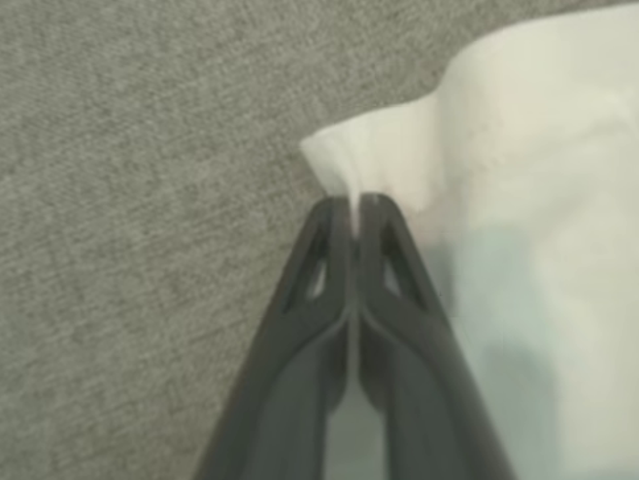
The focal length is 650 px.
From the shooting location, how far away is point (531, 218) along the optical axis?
0.09m

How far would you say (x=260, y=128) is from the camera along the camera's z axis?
0.329 ft

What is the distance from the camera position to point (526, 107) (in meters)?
0.09

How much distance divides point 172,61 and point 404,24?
0.126ft

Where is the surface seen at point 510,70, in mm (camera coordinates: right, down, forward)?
(29, -26, 95)

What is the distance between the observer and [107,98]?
10.6cm

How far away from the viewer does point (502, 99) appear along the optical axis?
0.10m

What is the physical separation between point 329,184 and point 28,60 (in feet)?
0.19

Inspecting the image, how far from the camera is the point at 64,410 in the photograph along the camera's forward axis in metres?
0.10

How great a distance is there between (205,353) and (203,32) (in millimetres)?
52

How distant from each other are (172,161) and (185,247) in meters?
0.01

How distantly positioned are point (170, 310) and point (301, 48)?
0.150ft

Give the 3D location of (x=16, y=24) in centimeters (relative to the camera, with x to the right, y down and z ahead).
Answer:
(-5.3, -3.8, 11.1)

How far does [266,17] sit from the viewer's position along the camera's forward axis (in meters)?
0.10

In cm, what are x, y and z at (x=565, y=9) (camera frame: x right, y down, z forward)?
(3.8, -3.5, 9.5)

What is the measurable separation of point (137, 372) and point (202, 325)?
0.039 ft

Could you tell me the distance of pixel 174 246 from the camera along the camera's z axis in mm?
100

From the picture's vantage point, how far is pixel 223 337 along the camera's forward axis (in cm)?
9.7
